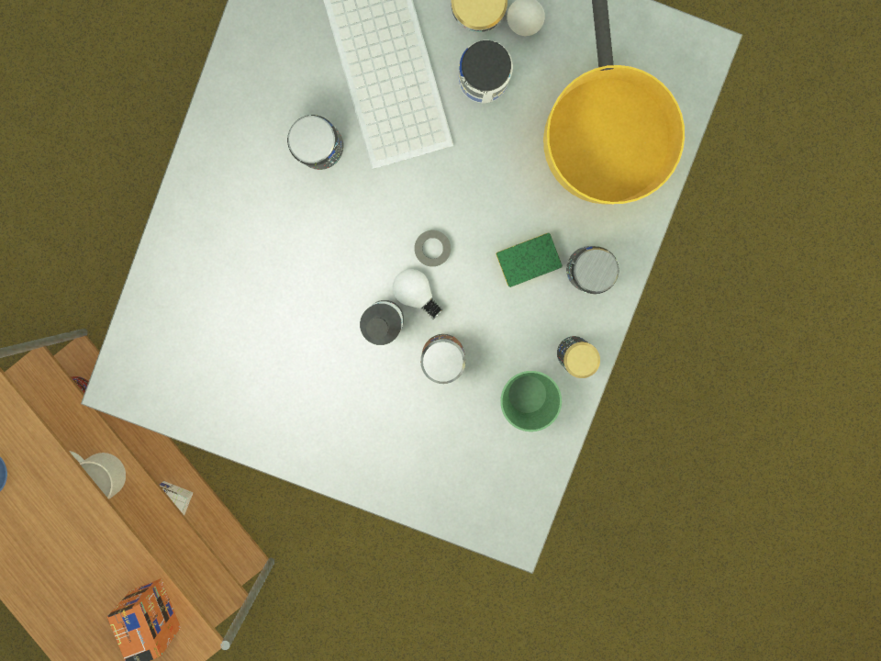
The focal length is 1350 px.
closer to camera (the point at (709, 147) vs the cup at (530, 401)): cup at (530, 401)
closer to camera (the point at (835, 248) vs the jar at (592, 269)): jar at (592, 269)
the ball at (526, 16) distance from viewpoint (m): 2.0
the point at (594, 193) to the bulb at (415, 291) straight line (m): 0.3
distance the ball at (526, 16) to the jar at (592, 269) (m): 0.4
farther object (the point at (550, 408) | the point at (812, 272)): point at (812, 272)
